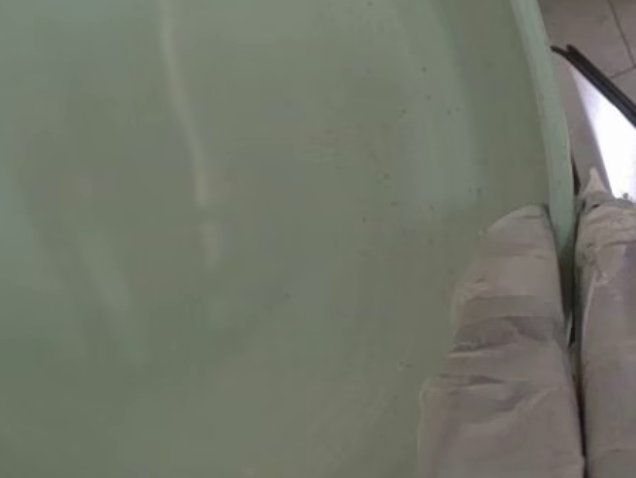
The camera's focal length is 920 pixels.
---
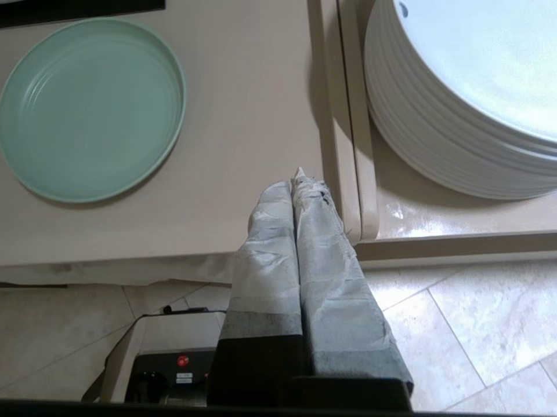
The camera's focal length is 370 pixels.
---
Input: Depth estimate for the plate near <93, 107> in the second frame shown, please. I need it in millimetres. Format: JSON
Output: {"value_mm": 353}
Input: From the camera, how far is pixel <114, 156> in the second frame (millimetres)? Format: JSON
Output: {"value_mm": 344}
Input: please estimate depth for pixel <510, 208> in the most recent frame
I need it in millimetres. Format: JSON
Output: {"value_mm": 328}
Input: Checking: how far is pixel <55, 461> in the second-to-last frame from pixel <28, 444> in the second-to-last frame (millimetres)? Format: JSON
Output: {"value_mm": 7}
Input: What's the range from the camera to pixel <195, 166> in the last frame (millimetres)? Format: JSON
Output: {"value_mm": 340}
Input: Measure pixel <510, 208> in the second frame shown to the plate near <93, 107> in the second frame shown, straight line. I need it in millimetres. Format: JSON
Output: {"value_mm": 390}
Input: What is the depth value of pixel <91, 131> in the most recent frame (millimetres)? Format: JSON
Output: {"value_mm": 349}
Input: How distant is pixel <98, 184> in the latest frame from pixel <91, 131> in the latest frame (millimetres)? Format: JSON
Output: {"value_mm": 53}
